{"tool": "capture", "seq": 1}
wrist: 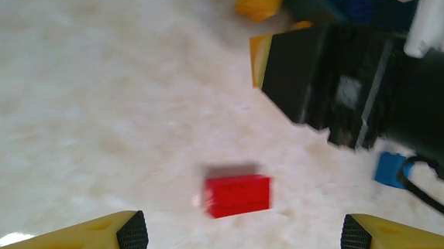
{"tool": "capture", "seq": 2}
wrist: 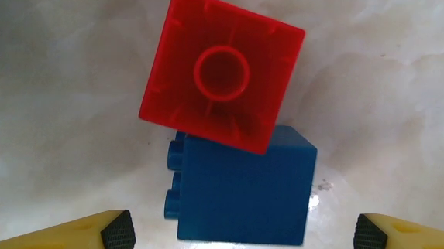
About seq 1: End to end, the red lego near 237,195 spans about 65 mm.
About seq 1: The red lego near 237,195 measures 34 mm across.
